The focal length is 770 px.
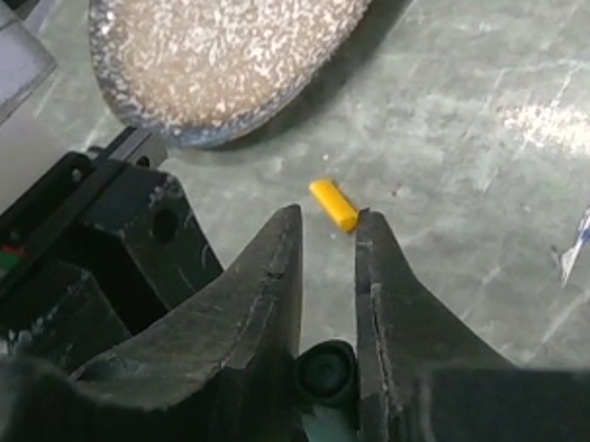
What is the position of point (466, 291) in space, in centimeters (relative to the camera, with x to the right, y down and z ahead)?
(7.8, 3.2, 34.5)

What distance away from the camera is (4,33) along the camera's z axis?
118 millimetres

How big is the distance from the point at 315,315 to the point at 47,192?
0.820 feet

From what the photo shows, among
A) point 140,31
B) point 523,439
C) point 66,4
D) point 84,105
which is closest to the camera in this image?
point 523,439

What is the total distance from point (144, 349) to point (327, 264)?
31.6 cm

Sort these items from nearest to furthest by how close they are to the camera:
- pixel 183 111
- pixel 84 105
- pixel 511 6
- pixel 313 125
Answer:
pixel 511 6 → pixel 313 125 → pixel 183 111 → pixel 84 105

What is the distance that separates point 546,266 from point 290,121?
0.581ft

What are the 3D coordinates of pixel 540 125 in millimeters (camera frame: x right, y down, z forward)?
(111, -43, 335)

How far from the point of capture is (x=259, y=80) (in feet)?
1.465

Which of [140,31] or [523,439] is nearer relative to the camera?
[523,439]

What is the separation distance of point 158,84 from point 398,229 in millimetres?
217

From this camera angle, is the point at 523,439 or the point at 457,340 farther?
the point at 457,340

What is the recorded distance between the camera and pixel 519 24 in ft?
1.149

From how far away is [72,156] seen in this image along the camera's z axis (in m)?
0.171

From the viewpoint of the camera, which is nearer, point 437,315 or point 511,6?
point 437,315

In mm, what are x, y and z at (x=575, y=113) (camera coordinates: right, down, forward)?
(124, -47, 324)

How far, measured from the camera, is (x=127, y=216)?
159mm

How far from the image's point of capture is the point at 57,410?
1.56 inches

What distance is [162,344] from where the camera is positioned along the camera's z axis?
0.288ft

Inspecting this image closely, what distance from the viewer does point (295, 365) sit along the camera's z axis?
120 millimetres

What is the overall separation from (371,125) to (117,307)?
10.04 inches

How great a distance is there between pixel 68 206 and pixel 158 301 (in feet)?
0.089

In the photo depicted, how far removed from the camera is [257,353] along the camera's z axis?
0.280 feet
